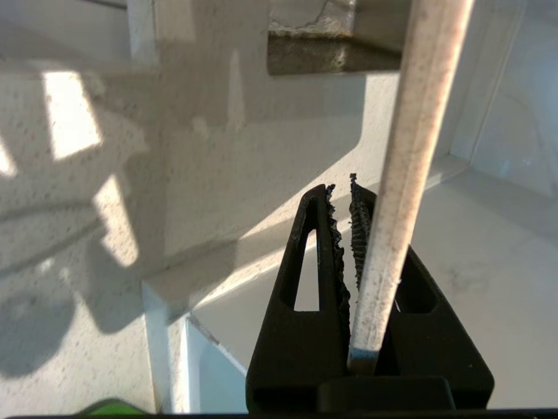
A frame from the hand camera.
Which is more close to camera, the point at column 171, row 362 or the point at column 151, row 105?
the point at column 151, row 105
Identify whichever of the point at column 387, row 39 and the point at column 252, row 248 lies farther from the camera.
the point at column 387, row 39
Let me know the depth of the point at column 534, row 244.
around 483 mm
